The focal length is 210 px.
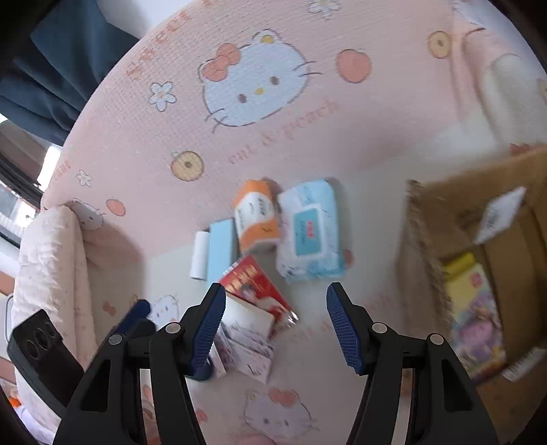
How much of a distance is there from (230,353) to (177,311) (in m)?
0.18

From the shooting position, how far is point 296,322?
313 mm

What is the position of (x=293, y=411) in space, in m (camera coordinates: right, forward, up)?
(0.031, 0.243, -0.287)

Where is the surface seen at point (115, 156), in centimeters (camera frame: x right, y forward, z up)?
(-32.5, 32.0, 15.1)

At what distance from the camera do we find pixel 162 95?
0.28 meters

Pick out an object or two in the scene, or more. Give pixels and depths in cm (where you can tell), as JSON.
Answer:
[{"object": "folded pale cloth", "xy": [48, 267]}, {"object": "yellow-and-purple pack", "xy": [475, 308]}, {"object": "cardboard box", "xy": [444, 212], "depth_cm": 13.9}]

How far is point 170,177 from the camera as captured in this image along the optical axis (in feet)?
1.24

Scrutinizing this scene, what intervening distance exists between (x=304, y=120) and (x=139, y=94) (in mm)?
312

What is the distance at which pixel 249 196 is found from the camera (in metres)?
0.37

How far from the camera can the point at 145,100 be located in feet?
0.90

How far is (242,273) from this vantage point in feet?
1.17

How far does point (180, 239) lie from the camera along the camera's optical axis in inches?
19.28

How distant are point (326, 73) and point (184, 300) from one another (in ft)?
1.77

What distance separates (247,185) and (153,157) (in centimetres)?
19.9

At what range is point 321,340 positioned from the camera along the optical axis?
0.933 ft

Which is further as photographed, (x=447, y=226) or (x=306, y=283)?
(x=306, y=283)

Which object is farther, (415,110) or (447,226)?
(415,110)

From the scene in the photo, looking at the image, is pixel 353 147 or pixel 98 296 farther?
pixel 98 296
